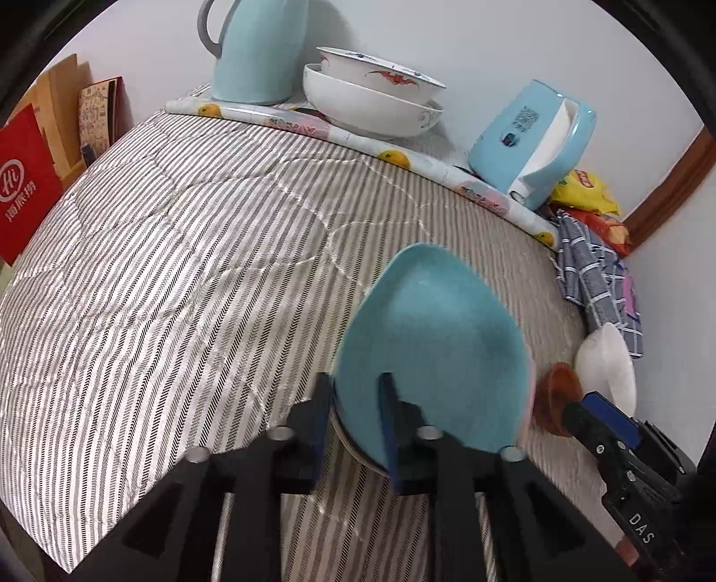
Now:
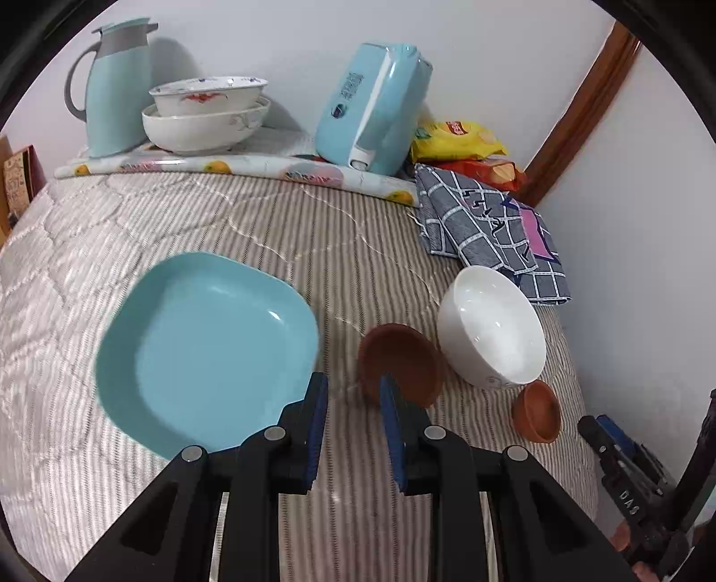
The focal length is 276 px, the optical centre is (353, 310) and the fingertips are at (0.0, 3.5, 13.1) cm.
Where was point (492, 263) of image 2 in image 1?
[613, 320]
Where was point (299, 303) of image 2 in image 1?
[516, 330]
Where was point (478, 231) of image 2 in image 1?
[606, 289]
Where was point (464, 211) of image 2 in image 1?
[599, 269]
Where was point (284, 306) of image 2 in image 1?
[507, 333]
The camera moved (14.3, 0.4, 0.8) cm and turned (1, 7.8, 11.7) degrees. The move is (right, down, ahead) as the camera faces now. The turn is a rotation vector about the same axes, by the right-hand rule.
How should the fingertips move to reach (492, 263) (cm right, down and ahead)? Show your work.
In image 1: (613, 320)
Lens distortion: too large to triangulate
Depth ≈ 26.4 cm
Right of the camera ≈ 14.7 cm
Down from the camera ≈ -5.0 cm
From the fingertips = (right, down, depth) - fingertips = (14.7, -5.0, 26.4) - (0.0, 3.5, 13.1) = (14.7, -8.5, 13.3) cm
Between the fingers? no
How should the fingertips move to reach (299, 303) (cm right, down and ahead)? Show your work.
In image 1: (516, 330)
Lens distortion: too large to triangulate
Depth ≈ 19.0 cm
Right of the camera = (x - centre x) × depth / focal length = (299 - 353) × 19.0 / 276 = -3.7 cm
Down from the camera = (y - centre y) × depth / focal length = (303 - 310) × 19.0 / 276 = -0.5 cm
From the fingertips = (right, down, depth) - fingertips = (-3.7, -0.5, 19.0) - (0.0, 3.5, 13.1) = (-3.7, -4.0, 5.9) cm
Between the fingers? no
